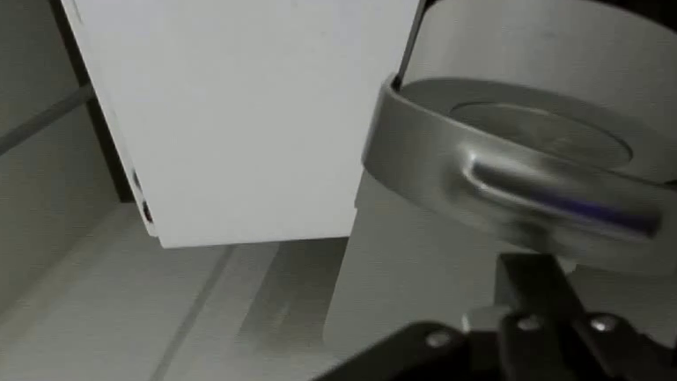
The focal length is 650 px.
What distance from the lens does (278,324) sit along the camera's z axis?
37.13 inches

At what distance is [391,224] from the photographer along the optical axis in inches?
12.66

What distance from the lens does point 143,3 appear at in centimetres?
63.1

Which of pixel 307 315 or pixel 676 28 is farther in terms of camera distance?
pixel 307 315

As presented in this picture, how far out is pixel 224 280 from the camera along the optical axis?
3.550 ft

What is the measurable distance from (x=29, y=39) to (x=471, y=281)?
3.683 ft

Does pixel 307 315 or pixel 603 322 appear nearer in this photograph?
pixel 603 322

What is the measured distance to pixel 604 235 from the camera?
16.0 centimetres

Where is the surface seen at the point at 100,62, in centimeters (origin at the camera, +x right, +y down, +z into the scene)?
(-22.7, -12.2, 66.6)

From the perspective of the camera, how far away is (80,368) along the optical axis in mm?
934

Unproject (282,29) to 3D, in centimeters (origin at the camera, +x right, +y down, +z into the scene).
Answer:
(-5.0, -14.7, 61.1)

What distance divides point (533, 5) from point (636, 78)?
0.109 feet

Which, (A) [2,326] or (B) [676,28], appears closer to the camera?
(B) [676,28]

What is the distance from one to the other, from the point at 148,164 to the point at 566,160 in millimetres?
604

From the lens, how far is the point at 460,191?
0.17 m

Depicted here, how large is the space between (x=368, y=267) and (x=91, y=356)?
2.438ft

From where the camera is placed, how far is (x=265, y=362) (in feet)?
2.86

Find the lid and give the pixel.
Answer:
(558, 51)
